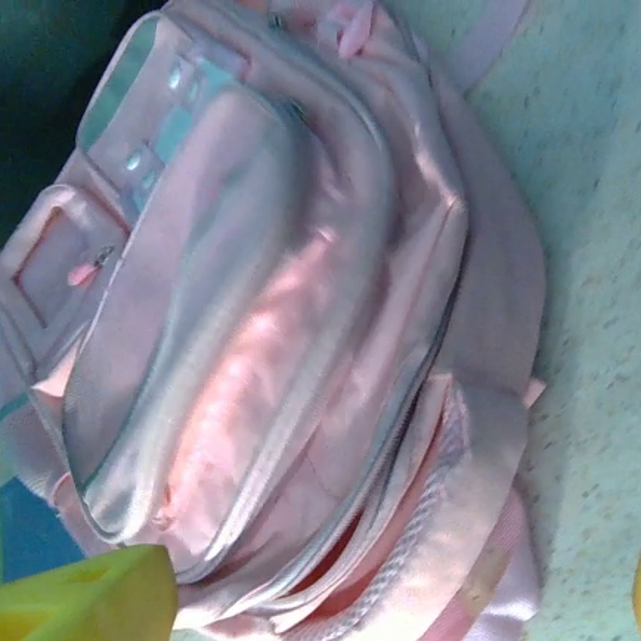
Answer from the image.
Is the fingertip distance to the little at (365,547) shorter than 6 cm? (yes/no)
no
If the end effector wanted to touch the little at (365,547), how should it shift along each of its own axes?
left by 1.3 cm, down by 8.2 cm, forward by 9.0 cm
